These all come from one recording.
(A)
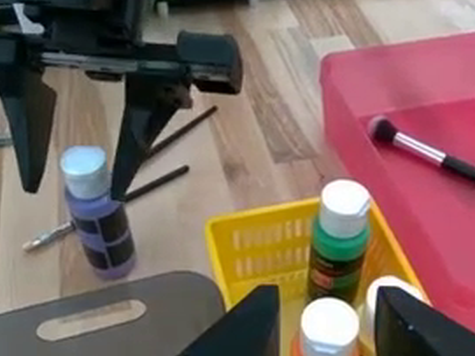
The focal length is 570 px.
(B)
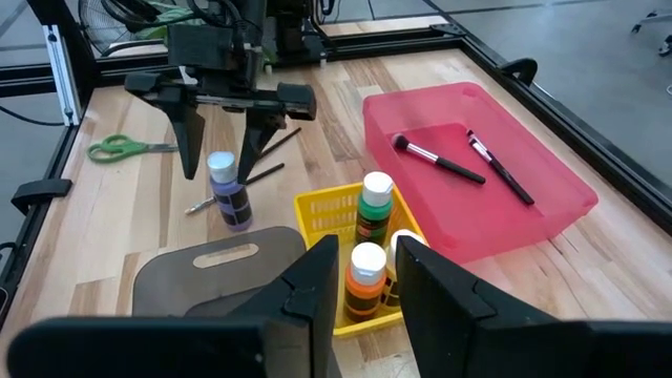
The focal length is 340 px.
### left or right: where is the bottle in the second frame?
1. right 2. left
2. left

